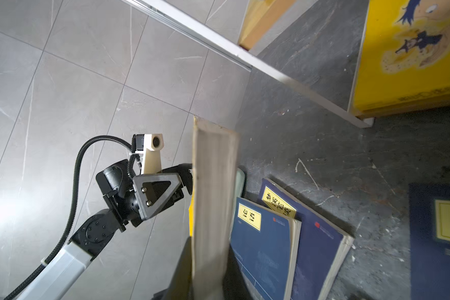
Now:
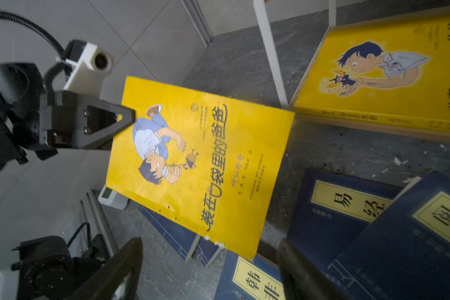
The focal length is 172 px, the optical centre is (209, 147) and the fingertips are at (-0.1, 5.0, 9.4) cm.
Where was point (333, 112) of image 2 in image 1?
[418, 94]
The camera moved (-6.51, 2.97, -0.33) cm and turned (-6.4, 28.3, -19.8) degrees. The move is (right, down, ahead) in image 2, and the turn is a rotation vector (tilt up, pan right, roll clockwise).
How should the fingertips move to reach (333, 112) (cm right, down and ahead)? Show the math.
Match in image 1: (418, 94)
Lens distortion: small
Without the rotation = (418, 94) rotated by (6.4, -28.3, 19.8) degrees = (288, 133)
Shift in x = 288 - 333 = -45 px
Pixels from centre = 288 - 209 = 79 px
Depth = (focal length · move right - pixels from centre · move ahead) / shift = (172 · (-6.51) - 79 · (-0.33)) / (-45) = (-1119.72 - (-26.07)) / (-45) = -1093.65 / (-45) = 24.3 cm
Right of the camera ≈ 17.6 cm
Down from the camera ≈ -4.6 cm
From the fingertips = (right, down, depth) - fingertips = (17.6, -4.6, 24.3) - (-0.1, 5.0, 9.4) = (17.7, -9.6, 14.9) cm
Is that point where the fingertips would close? no
